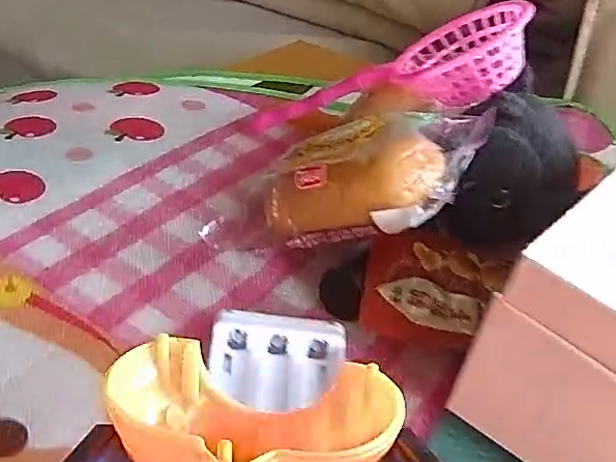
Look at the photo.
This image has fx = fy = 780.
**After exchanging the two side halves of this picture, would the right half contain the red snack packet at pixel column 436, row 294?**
no

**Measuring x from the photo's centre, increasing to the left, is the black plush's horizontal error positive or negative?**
negative

